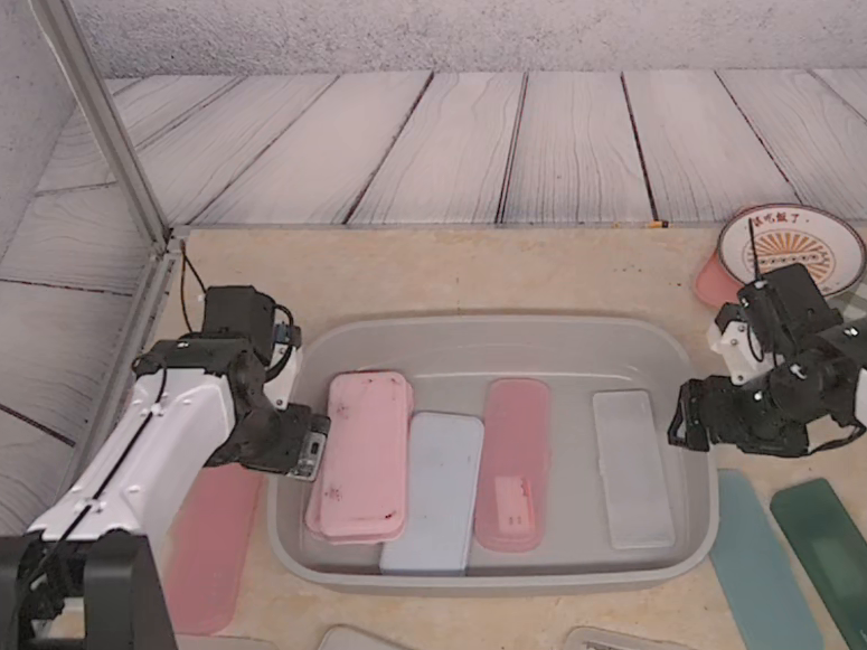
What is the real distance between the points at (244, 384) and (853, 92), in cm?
86.2
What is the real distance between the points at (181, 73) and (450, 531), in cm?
66.5
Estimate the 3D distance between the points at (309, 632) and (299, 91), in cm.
65.7
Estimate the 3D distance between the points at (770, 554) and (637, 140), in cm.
56.0
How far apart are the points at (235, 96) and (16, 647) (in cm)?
80.4
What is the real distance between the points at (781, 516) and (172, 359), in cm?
66.0
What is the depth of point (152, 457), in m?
0.531
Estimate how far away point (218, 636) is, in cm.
86.3
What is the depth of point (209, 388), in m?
0.604
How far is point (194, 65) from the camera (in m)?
1.067
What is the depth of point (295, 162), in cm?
118.2
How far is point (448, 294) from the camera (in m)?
1.165
